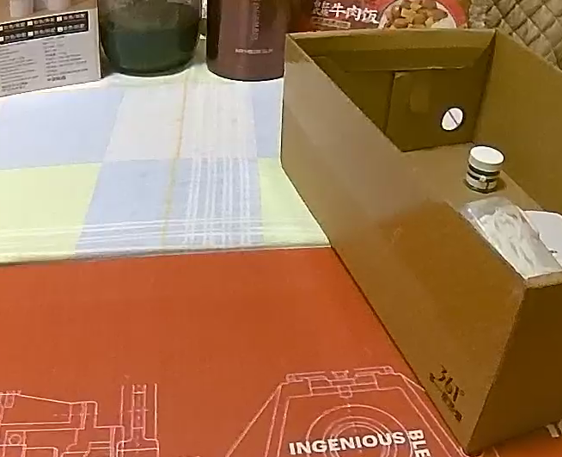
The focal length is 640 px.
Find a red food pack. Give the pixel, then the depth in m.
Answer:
[380,6], 0.741 m

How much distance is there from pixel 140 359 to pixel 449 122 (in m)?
0.39

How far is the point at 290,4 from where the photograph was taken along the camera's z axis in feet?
2.38

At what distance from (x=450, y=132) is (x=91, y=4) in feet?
1.39

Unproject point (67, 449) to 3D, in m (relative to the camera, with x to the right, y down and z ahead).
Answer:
(-0.126, 0.122, 0.340)

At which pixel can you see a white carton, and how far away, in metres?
[40,6], 0.668 metres

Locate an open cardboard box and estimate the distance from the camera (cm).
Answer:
(560,307), 28.4 cm

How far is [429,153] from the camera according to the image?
0.63m

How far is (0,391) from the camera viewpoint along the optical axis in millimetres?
373

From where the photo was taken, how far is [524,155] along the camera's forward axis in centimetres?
57.1

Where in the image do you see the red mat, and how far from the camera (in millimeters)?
(36, 359), 397 millimeters

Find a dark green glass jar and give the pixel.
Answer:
(148, 2)

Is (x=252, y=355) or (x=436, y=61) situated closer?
(x=252, y=355)

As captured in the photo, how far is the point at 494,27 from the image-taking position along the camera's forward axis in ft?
2.66

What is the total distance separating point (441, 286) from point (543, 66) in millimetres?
292

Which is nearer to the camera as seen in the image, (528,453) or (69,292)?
(528,453)

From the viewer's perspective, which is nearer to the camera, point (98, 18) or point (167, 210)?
point (167, 210)

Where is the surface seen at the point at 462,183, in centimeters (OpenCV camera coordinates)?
(16.8, -4.4, 58.4)

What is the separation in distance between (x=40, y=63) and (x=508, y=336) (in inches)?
24.69

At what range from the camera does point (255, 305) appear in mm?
446

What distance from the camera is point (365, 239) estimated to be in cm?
42.8

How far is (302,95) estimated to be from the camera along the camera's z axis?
49.9 centimetres
